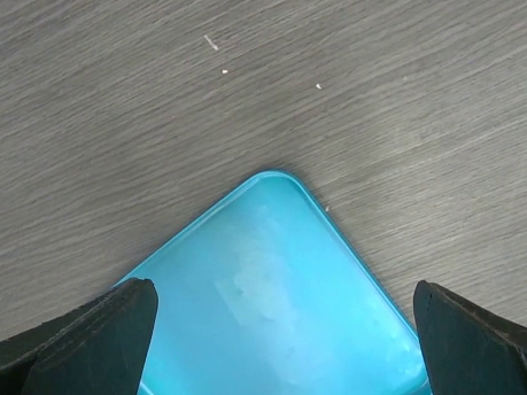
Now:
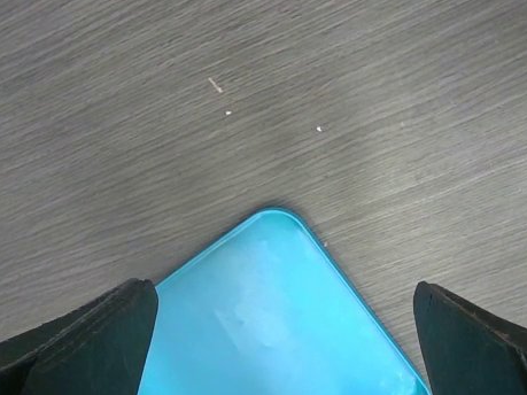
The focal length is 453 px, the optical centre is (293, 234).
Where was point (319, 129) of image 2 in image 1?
[319, 86]
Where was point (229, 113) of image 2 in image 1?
[225, 71]
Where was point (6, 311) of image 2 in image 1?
[4, 283]
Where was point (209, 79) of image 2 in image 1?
[205, 37]
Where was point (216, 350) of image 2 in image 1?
[216, 323]
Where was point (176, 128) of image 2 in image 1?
[172, 88]
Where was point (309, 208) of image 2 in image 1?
[309, 170]
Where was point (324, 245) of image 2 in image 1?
[325, 209]
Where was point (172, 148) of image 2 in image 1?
[168, 110]
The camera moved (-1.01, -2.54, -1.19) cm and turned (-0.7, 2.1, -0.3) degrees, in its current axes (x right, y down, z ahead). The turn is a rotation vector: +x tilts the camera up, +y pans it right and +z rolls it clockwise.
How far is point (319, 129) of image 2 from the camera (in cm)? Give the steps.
In image 1: (319, 86)
Lens distortion: small
Without the rotation = (319, 86) rotated by (0.7, -2.1, 0.3) degrees = (303, 80)
Shift in y = 80 − 129 = -49 px
Pixels from centre = 80 − 234 = -154 px
Depth = (focal length × move down − pixels from centre × move ahead) / shift = (453 × (-2.54) − (-154) × (-1.19)) / (-49) = (-1150.62 − 183.26) / (-49) = -1333.88 / (-49) = 27.2 cm
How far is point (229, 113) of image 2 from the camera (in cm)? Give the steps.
In image 1: (225, 71)
Lens distortion: small
Without the rotation = (225, 71) rotated by (0.7, -2.1, 0.3) degrees = (208, 63)
Shift in y = 63 − 113 = -50 px
Pixels from centre = 63 − 234 = -171 px
Depth = (focal length × move down − pixels from centre × move ahead) / shift = (453 × (-2.54) − (-171) × (-1.19)) / (-50) = (-1150.62 − 203.49) / (-50) = -1354.11 / (-50) = 27.1 cm
